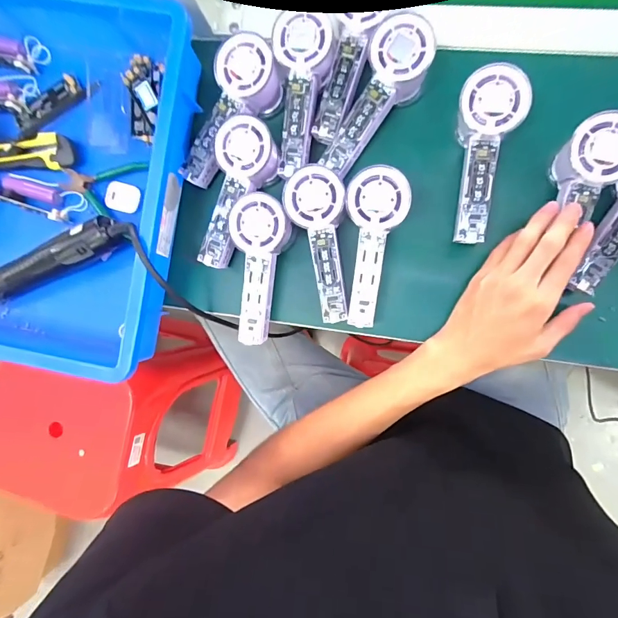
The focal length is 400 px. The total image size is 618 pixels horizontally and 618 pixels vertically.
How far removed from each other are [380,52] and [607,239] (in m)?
0.268

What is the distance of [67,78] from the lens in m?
0.476

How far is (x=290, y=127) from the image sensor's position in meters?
0.403

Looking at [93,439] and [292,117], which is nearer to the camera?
[292,117]

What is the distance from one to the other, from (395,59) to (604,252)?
0.847ft

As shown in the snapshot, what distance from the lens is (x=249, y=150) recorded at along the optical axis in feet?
1.288

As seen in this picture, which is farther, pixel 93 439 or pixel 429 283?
pixel 93 439

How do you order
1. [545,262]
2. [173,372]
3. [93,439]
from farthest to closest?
[173,372], [93,439], [545,262]

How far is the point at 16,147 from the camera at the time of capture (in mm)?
480

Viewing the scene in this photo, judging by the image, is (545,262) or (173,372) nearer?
(545,262)

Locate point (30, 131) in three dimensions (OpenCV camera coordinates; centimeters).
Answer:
(-32.4, -20.6, 48.3)

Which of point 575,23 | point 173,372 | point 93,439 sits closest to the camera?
point 575,23

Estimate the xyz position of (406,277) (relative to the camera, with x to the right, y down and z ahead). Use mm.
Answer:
(107, -34, 438)

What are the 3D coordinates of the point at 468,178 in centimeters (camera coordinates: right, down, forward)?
(15.0, -12.1, 37.4)

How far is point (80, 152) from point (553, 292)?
20.26 inches

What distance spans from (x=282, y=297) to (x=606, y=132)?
0.330 m

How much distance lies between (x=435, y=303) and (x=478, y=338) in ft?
0.253

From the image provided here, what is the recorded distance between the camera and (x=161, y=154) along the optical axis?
0.390 metres

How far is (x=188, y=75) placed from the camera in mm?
411

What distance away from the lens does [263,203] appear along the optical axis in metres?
0.393

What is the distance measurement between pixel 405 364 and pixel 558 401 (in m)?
0.296

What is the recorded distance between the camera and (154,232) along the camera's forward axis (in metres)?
0.393

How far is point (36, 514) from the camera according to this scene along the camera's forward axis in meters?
1.131
